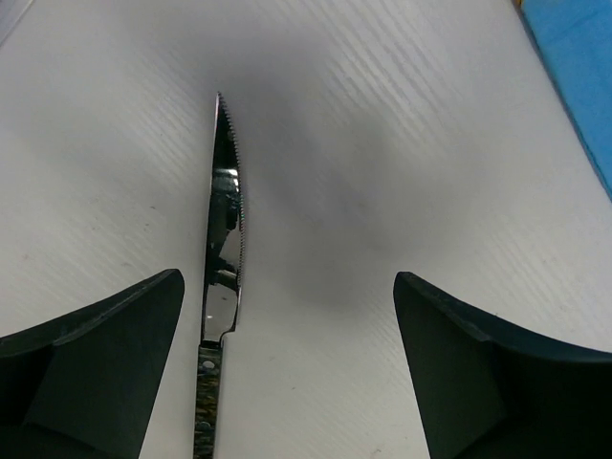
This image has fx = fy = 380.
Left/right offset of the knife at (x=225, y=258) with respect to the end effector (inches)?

left by 1.2

